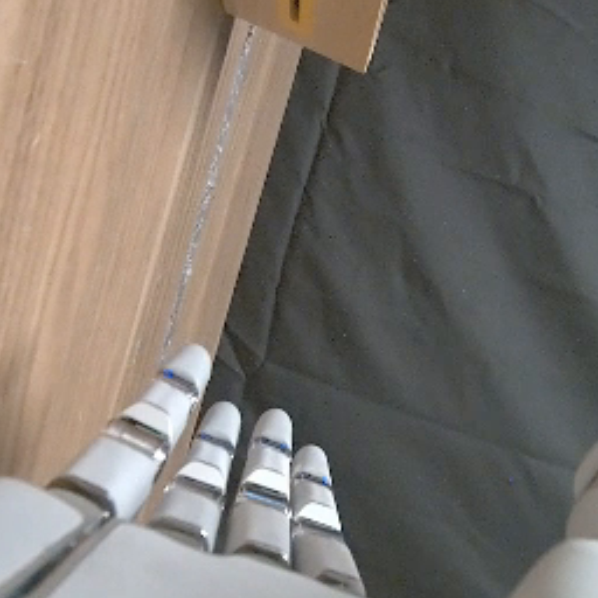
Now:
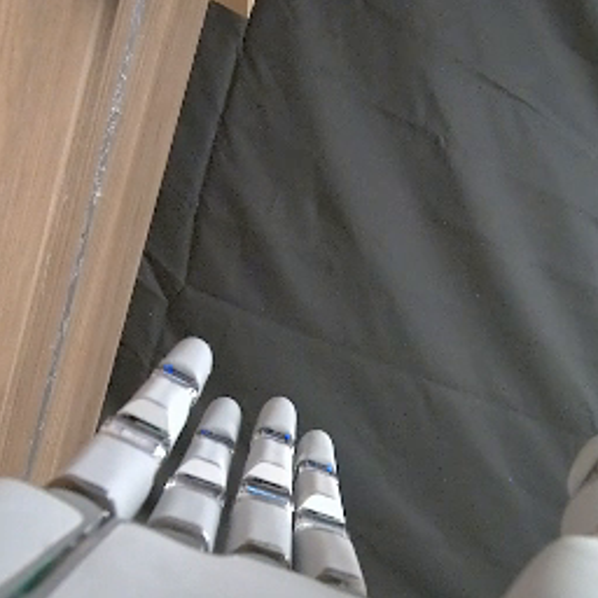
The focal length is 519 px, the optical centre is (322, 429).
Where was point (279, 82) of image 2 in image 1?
[364, 151]
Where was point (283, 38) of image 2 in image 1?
[369, 107]
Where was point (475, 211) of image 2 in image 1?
[577, 270]
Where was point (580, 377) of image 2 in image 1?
out of view
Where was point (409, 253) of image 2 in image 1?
[505, 318]
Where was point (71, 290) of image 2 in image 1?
[157, 374]
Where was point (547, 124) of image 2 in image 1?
out of view
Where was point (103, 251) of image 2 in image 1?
[190, 329]
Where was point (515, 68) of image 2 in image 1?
out of view
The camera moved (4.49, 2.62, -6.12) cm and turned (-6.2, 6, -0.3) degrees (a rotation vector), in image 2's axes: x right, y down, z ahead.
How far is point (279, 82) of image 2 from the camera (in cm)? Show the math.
In image 1: (364, 151)
Lens distortion: small, but non-square pixels can throw off triangulation
Estimated depth ≈ 67.5 cm
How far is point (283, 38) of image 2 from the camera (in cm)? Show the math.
In image 1: (369, 107)
Lens distortion: small, but non-square pixels can throw off triangulation
Estimated depth ≈ 66.4 cm
